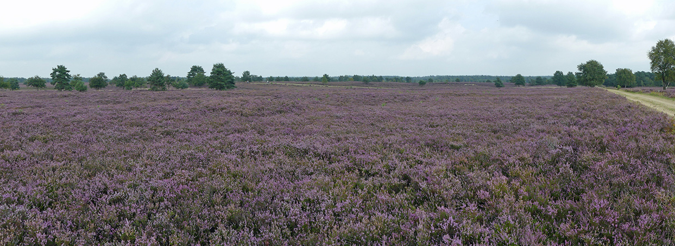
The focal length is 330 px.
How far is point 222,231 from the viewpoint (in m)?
4.07

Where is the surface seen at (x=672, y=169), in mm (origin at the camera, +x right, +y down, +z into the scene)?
(5898, 813, 5400)

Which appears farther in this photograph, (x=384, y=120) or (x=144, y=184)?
(x=384, y=120)

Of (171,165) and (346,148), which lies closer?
(171,165)

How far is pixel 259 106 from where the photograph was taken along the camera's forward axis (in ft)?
71.6

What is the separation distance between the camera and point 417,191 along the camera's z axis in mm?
5486

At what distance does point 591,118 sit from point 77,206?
53.9 ft

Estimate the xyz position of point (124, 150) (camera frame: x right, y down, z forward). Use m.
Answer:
(-5.94, 0.77, 9.42)

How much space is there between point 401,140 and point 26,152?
406 inches

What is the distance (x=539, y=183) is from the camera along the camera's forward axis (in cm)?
531

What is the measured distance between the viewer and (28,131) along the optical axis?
12801mm

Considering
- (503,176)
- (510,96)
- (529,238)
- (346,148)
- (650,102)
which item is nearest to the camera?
(529,238)

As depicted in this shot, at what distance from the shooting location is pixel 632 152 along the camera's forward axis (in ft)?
21.0

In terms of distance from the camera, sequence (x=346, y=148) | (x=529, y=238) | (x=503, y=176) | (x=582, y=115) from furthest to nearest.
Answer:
(x=582, y=115) > (x=346, y=148) > (x=503, y=176) > (x=529, y=238)

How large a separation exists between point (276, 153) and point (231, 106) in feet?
45.6

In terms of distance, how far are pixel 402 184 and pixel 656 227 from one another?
136 inches

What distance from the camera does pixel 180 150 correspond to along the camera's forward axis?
368 inches

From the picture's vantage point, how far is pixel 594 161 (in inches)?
241

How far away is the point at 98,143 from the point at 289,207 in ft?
29.6

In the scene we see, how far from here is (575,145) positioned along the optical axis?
7.85m

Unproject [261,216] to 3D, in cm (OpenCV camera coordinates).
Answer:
(-104, 130, 452)

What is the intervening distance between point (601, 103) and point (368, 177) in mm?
19900

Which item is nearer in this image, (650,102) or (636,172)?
(636,172)
